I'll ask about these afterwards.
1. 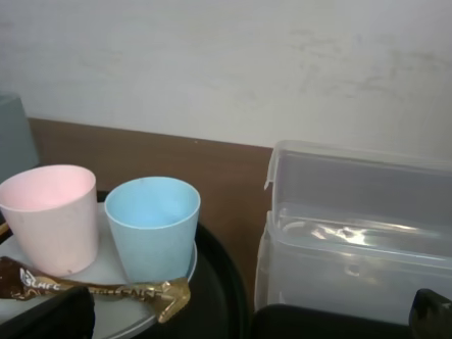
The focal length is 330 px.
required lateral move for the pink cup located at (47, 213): left
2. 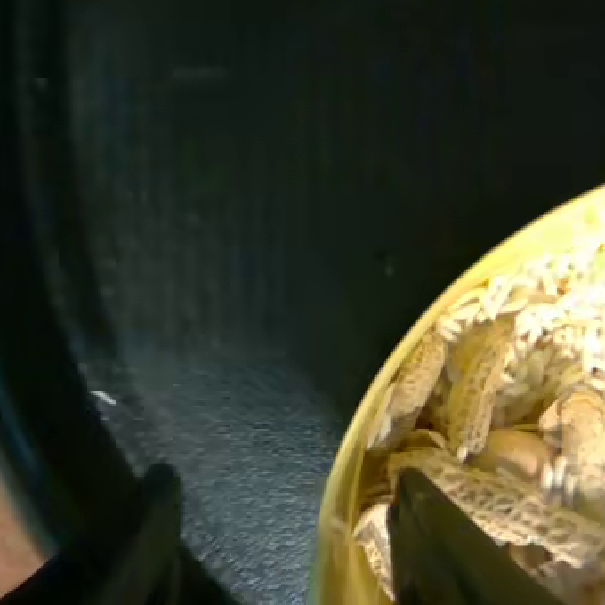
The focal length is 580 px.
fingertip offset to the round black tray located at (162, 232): left by 3 cm, up by 3 cm and forward by 5 cm
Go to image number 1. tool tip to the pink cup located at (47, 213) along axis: 15 cm
